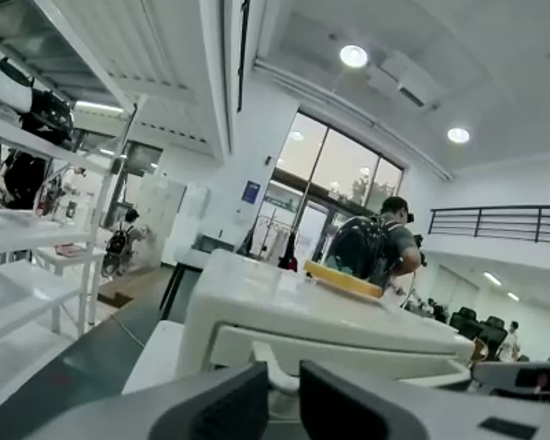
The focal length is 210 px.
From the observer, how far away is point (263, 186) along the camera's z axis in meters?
4.638

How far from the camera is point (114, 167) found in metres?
1.163

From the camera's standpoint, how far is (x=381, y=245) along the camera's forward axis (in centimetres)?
105.1

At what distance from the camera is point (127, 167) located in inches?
166.82

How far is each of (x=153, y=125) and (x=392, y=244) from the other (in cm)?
497.7

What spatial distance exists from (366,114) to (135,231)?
543.9cm

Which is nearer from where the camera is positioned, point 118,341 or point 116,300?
point 118,341

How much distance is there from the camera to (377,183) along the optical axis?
5.443m

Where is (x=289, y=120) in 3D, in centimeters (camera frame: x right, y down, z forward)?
(32.4, -239.5, 485.4)

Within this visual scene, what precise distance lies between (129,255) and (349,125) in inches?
217.32

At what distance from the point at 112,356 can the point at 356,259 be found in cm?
171.0

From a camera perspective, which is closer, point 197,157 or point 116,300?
point 116,300

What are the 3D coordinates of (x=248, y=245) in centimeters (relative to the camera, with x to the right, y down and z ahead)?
(-56.7, 52.5, 430.6)

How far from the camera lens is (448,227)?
467.2 cm

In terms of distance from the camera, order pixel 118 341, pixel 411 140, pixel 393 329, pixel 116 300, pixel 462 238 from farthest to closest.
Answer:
1. pixel 411 140
2. pixel 462 238
3. pixel 116 300
4. pixel 118 341
5. pixel 393 329

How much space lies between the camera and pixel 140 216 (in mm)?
3596

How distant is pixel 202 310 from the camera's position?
13.1cm

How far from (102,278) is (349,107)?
599.8cm

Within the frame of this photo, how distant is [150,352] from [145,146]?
519.4cm

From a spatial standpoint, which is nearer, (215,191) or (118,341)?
(118,341)

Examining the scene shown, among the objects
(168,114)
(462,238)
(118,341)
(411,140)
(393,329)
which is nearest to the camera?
(393,329)

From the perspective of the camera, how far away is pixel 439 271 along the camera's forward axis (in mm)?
5438

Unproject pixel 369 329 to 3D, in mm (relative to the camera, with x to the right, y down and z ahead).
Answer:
(88, 99, 163)
